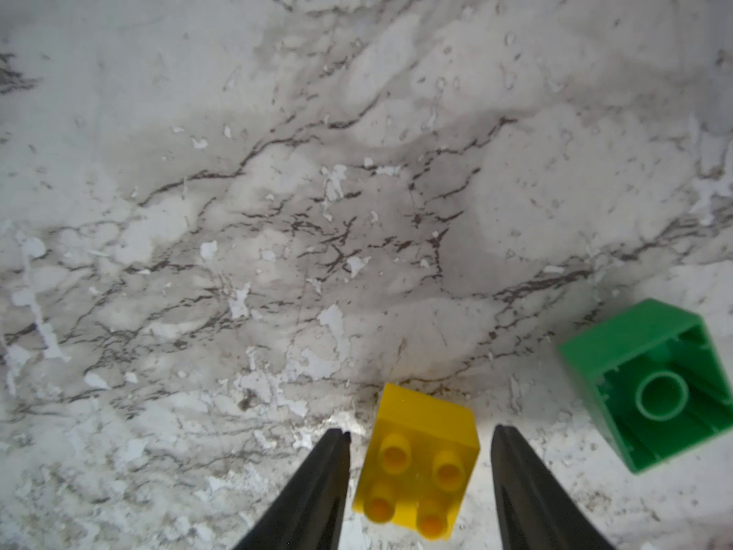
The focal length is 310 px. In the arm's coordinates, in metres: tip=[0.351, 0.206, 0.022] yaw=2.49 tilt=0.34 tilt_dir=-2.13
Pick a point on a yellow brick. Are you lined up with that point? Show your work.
Yellow brick: at (417, 472)
Spot straight below the gripper: (414, 448)
Gap right in the picture: about 0.001 m
Gap up in the picture: about -0.003 m
Picture right, in the arm's axes = (cos(yaw), sin(yaw)) = (cos(2.49), sin(2.49)) = (-0.795, 0.606)
Picture up, in the arm's axes = (-sin(yaw), cos(yaw)) = (-0.606, -0.795)
Move = gap right * picture right + gap up * picture up = 0.001 * (-0.795, 0.606) + (-0.003) * (-0.606, -0.795) = (0.001, 0.003) m
New position = tip + move = (0.351, 0.206) + (0.001, 0.003) = (0.352, 0.209) m
Length of the move = sqrt(0.001^2 + 0.003^2) = 0.003 m
Lined up (within 0.02 m)? 0.003 < 0.02, so yes
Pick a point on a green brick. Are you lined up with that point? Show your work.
Green brick: at (650, 387)
Spot straight below the gripper: (414, 448)
Gap right in the picture: about 0.068 m
Gap up in the picture: about 0.022 m
Picture right, in the arm's axes = (cos(yaw), sin(yaw)) = (cos(2.49), sin(2.49)) = (-0.795, 0.606)
Picture up, in the arm's axes = (-sin(yaw), cos(yaw)) = (-0.606, -0.795)
Move = gap right * picture right + gap up * picture up = 0.068 * (-0.795, 0.606) + 0.022 * (-0.606, -0.795) = (-0.067, 0.024) m
New position = tip + move = (0.351, 0.206) + (-0.067, 0.024) = (0.284, 0.230) m
Length of the move = sqrt((-0.067)^2 + 0.024^2) = 0.071 m
Lined up (within 0.02 m)? 0.071 >= 0.02, so no
